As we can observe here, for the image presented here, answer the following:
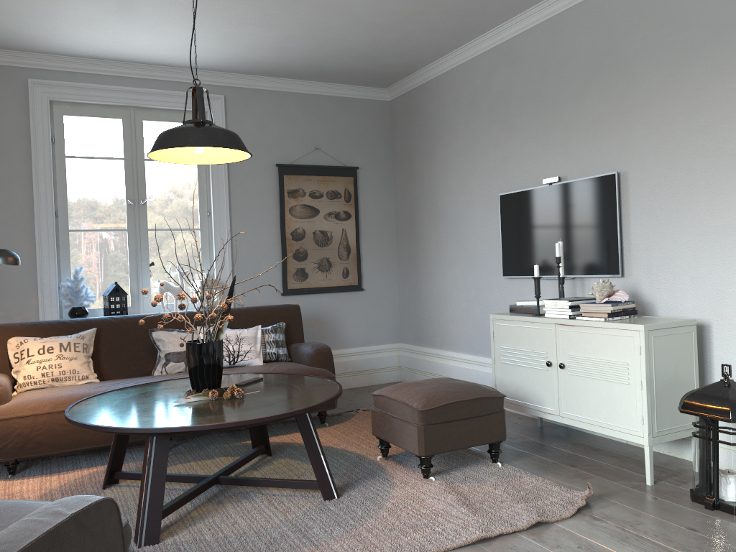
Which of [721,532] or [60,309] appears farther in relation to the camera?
[60,309]

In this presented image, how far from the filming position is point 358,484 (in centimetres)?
316

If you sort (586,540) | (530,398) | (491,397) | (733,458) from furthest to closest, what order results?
(530,398) → (491,397) → (733,458) → (586,540)

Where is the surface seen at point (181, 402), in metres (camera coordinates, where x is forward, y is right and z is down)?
(2.99, -0.87, 0.61)

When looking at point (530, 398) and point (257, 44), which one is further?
point (257, 44)

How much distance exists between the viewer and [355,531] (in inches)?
102

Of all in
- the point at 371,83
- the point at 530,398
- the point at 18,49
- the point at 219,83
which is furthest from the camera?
the point at 371,83

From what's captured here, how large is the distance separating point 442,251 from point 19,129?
335 cm

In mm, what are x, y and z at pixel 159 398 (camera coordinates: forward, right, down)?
(3116, -1017, 619)

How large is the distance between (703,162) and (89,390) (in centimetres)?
358

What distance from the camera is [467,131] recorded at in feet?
16.3

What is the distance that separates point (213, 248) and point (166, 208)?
0.49 metres

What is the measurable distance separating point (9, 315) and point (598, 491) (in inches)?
159

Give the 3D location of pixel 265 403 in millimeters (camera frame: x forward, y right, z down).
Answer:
(2885, -464, 596)

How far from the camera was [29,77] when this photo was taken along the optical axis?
15.3 feet

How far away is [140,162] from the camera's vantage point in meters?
5.04

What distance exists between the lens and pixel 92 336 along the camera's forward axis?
4.17 metres

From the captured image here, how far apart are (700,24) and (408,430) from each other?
2521 mm

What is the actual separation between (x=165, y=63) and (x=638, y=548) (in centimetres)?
452

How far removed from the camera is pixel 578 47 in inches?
155

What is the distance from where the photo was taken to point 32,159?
4.62 meters

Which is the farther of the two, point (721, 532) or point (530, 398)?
point (530, 398)

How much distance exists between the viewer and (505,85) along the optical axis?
4559 millimetres
